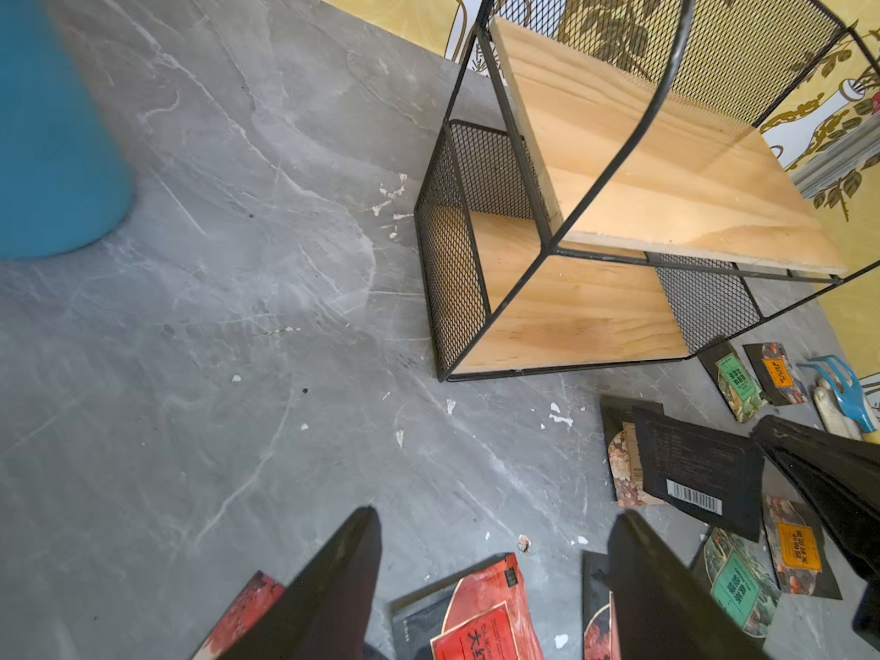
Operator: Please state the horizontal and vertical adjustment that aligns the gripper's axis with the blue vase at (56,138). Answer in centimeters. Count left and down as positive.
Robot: [21.1, -8.1]
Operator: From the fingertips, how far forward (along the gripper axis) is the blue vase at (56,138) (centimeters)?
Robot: 13.5
